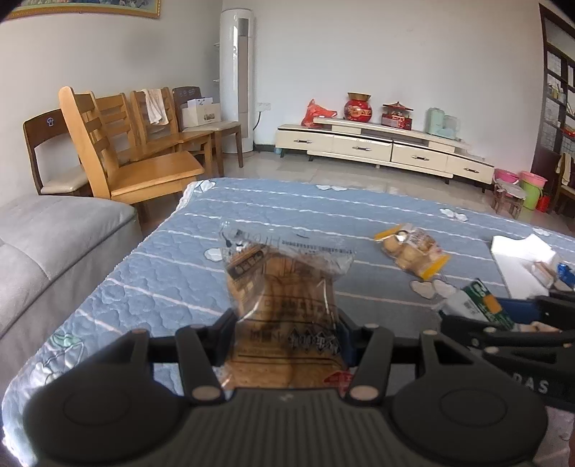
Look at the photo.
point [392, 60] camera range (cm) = 202.1
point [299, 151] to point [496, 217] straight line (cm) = 255.0
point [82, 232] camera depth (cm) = 51.8
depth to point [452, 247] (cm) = 39.3
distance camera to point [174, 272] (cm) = 33.1
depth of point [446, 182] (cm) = 232.6
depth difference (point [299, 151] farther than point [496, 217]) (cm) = 230.9
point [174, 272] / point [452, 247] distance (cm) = 43.6
